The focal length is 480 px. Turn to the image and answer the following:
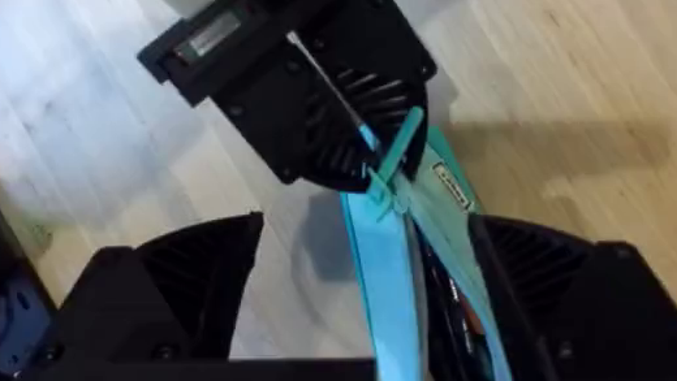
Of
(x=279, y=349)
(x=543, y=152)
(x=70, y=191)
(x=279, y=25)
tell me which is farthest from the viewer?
(x=70, y=191)

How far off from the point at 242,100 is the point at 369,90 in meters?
0.054

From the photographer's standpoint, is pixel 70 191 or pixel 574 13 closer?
pixel 574 13

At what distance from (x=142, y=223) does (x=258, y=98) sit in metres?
0.226

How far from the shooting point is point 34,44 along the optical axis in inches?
15.15

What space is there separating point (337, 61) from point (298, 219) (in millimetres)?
173

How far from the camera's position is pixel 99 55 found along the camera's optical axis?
373 millimetres

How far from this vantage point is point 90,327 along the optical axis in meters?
0.120

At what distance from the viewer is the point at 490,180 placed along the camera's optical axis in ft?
1.034

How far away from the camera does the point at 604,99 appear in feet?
0.969

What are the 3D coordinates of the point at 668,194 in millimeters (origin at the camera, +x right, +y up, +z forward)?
(209, -2, 292)

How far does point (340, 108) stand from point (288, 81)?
0.085 ft

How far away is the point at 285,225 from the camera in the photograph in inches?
13.80

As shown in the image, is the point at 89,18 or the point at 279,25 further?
the point at 89,18

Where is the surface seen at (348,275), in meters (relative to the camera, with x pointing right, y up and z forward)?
(0.007, -0.061, 0.343)

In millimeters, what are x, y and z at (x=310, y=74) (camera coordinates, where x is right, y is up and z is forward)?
(-11, 48, 196)

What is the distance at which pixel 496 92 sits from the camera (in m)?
0.310

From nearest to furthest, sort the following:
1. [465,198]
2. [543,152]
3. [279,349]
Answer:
[465,198]
[543,152]
[279,349]

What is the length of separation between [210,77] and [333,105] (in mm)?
53

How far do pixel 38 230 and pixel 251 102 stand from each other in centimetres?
29.9

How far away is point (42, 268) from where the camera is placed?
15.78 inches

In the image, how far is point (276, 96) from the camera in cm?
19.6

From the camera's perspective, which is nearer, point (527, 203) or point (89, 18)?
point (527, 203)
